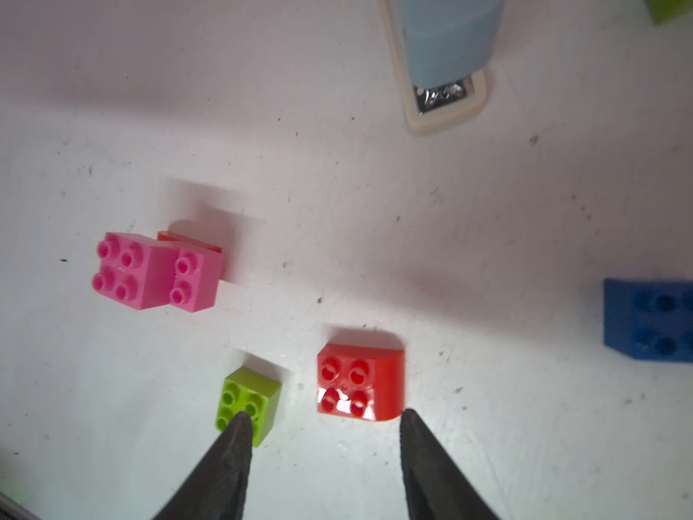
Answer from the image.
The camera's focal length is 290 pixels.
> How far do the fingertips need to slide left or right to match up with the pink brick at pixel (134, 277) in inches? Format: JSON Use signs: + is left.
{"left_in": 4.1}
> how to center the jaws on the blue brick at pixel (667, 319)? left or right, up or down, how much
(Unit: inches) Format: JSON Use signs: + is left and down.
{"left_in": -5.5, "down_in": -0.5}
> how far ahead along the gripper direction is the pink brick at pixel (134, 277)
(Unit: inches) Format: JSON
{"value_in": 2.8}
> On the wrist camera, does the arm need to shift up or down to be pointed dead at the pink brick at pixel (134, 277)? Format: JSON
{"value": "up"}
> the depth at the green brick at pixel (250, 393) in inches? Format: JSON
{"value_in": 7.0}
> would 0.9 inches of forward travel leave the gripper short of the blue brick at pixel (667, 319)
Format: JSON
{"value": true}
